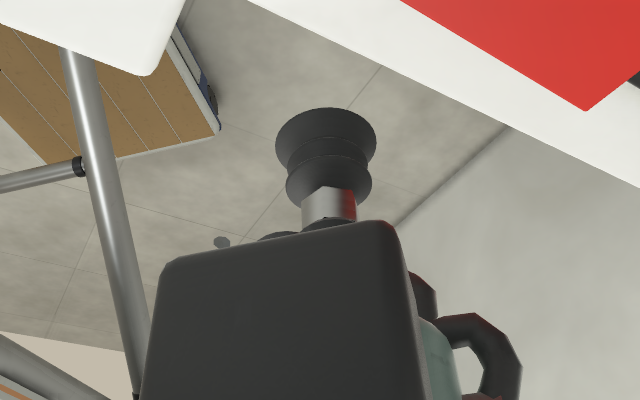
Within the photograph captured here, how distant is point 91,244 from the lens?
204.3cm

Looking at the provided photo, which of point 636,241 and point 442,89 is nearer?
point 442,89

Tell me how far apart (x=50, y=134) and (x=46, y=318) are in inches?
54.39

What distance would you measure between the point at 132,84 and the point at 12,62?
0.853ft

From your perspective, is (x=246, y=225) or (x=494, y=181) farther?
(x=246, y=225)

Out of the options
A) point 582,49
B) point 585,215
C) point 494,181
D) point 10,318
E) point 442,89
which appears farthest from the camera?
point 10,318

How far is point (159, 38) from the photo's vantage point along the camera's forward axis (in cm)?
18.5

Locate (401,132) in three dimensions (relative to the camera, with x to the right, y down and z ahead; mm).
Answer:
(247, -205, 1661)

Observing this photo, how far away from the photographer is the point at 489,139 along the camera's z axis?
170.2 cm

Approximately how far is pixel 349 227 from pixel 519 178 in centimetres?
159.2

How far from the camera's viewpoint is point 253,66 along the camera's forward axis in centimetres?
144.8

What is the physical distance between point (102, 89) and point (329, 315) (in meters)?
1.38

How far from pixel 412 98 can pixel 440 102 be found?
0.280 feet

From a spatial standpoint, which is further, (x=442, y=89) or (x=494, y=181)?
(x=494, y=181)

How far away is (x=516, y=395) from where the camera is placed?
88 millimetres

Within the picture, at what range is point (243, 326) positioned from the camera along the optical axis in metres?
0.06

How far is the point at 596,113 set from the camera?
468mm

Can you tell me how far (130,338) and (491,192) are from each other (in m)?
1.13

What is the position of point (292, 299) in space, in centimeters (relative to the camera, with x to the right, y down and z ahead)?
(-0.3, 1.1, 6.3)

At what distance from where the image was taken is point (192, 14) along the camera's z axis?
1322mm

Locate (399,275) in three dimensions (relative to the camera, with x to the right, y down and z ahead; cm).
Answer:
(0.9, 0.9, 6.2)

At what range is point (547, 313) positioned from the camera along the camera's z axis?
1340 mm

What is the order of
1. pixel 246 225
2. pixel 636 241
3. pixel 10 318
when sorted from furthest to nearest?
pixel 10 318 → pixel 246 225 → pixel 636 241
